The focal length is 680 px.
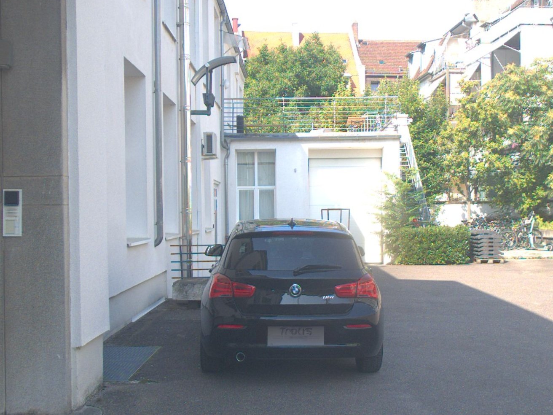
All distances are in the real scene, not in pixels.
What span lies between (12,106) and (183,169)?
852 centimetres

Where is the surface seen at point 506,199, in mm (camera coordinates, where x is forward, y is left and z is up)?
(30590, -10407, 362)

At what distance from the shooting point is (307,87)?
5349cm

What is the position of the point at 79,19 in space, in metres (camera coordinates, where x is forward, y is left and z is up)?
(5.24, 1.50, 1.37)

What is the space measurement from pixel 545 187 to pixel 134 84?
23.1 meters

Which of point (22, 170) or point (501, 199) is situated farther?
point (501, 199)

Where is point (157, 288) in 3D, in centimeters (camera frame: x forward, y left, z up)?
(1115, 194, -125)

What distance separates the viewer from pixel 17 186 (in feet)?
16.5

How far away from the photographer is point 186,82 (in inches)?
525

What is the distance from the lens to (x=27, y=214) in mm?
5079

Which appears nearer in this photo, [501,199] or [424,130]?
[501,199]

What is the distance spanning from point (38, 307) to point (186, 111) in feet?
28.1

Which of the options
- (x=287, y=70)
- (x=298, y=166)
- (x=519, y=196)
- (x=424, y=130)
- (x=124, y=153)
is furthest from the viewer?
(x=287, y=70)

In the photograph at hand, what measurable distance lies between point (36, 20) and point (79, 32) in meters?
0.32

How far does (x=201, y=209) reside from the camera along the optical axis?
16060 millimetres

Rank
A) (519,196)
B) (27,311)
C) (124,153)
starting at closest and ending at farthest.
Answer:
(27,311)
(124,153)
(519,196)

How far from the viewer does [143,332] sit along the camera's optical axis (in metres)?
8.70

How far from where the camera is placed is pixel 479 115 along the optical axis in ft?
93.9

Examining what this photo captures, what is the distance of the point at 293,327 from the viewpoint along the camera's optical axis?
5.90 metres

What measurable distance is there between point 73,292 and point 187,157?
27.0ft

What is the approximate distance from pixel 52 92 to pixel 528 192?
27805 millimetres

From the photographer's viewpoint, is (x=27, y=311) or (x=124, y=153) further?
(x=124, y=153)

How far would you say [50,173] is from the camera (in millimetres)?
5096
